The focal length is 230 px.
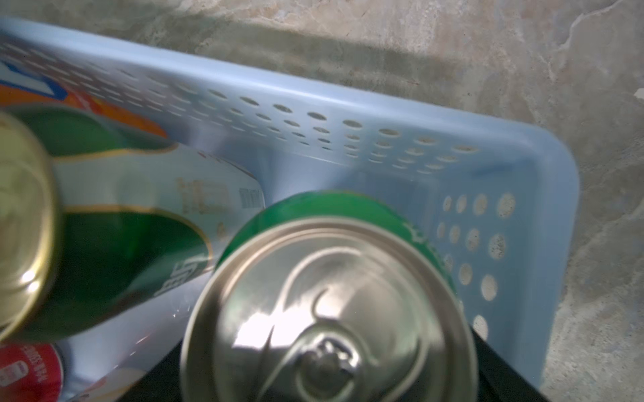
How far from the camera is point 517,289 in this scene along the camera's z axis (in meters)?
0.074

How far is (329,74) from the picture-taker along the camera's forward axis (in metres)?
0.171

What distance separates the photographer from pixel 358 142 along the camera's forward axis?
109 millimetres

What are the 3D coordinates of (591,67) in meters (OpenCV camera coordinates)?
(0.191, -0.088, 0.162)

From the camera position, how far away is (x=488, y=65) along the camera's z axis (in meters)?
0.166

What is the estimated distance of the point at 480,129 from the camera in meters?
0.076

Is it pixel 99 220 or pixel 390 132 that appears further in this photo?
pixel 390 132

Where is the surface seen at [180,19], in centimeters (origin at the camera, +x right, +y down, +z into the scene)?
(-12.0, -13.8, 18.6)

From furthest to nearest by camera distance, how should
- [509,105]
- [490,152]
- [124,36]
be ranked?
[124,36], [509,105], [490,152]

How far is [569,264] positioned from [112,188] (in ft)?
0.787

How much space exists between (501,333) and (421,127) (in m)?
0.071

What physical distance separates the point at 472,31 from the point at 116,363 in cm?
33.8

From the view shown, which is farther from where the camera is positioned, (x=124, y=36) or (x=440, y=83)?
(x=124, y=36)

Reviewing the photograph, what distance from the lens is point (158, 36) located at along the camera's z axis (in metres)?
0.186

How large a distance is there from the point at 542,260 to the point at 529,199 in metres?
0.019

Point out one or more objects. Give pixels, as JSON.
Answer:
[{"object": "green can", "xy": [327, 296]}]

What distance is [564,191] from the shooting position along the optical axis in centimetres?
7.0

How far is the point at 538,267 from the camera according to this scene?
2.75 inches
